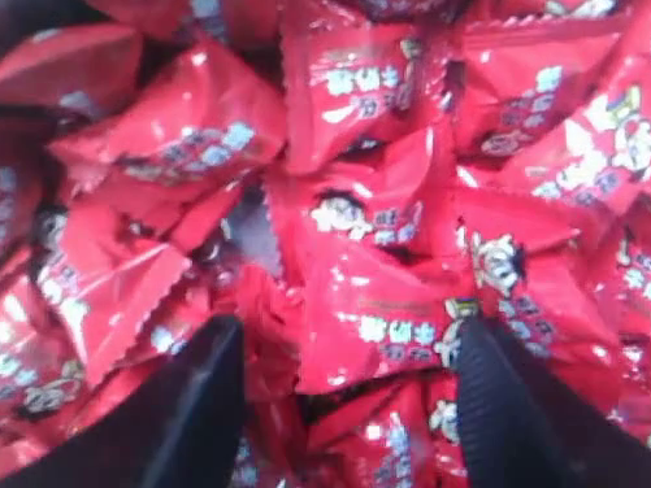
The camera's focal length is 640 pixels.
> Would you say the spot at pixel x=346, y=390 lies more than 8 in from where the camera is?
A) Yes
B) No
B
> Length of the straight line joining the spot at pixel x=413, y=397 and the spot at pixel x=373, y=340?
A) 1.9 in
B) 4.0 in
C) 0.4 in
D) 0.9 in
D
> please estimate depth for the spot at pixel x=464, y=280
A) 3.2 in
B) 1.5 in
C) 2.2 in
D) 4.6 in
D
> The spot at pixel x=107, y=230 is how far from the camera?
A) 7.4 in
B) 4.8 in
B
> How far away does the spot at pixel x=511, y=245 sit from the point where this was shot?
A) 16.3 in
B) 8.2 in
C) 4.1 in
C
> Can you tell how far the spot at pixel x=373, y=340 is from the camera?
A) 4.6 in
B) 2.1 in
A
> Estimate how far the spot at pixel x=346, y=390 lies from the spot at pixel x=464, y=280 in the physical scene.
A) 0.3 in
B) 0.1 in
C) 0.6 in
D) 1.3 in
D
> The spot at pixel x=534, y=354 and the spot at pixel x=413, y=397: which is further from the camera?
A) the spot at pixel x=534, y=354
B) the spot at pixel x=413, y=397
B
